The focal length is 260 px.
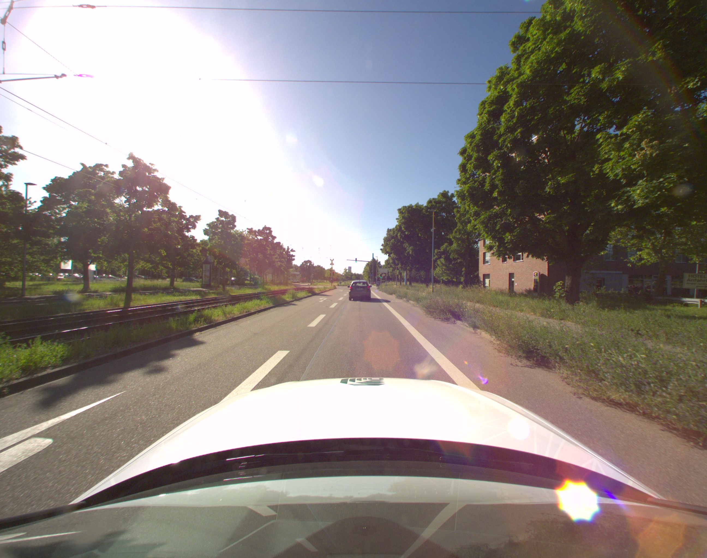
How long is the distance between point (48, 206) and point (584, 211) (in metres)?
38.4

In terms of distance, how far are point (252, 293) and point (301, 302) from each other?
15.2 metres

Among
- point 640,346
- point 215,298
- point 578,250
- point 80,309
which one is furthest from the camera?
point 215,298

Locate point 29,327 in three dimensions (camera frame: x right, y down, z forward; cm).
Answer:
(-1165, 176, 937)

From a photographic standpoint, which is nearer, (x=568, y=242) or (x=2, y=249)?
(x=568, y=242)

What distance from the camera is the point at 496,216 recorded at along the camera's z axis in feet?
40.0

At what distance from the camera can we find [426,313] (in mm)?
11504

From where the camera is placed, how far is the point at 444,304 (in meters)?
9.82

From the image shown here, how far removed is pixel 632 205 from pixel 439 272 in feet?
157

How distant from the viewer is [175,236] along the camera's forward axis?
737 inches

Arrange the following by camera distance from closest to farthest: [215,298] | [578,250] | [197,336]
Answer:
[197,336] → [578,250] → [215,298]

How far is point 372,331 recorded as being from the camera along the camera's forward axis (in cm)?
778

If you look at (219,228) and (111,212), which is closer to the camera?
(111,212)

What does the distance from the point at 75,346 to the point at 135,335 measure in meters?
1.33

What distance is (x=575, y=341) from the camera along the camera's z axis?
4.21 metres

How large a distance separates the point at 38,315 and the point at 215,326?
869 cm

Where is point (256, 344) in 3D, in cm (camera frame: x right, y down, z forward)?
(-240, 156, 621)

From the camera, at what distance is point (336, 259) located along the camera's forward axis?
171ft

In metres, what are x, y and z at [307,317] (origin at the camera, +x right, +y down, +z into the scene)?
(-2.06, 1.61, 10.76)

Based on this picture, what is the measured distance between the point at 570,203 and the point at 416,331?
955 centimetres

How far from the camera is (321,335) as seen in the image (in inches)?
285

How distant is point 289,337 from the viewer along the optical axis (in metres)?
6.98

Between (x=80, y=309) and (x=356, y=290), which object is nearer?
(x=80, y=309)
